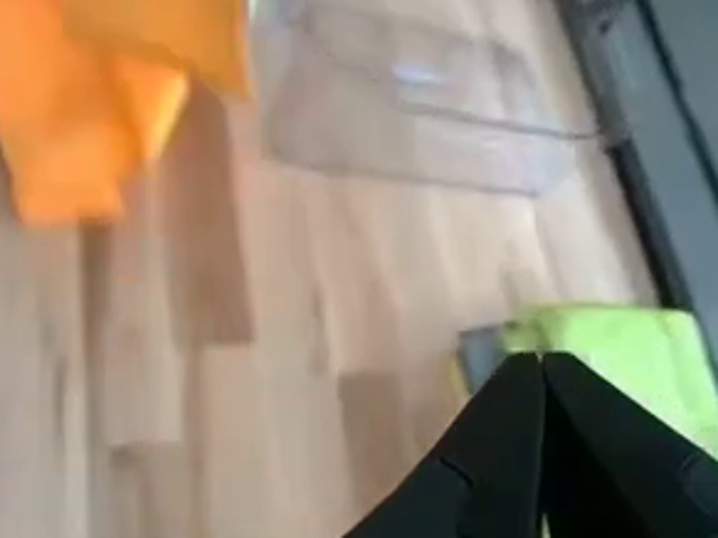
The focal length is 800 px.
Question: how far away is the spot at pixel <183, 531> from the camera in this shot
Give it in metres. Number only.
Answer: 0.399

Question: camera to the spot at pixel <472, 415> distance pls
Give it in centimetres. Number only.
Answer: 8.4

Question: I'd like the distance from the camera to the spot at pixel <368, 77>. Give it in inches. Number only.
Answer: 22.8

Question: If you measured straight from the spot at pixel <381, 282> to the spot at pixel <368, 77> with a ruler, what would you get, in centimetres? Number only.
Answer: 16.4

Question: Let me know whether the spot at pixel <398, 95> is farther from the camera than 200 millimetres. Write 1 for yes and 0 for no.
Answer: 1

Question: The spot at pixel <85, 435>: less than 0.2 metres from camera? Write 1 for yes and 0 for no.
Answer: 0

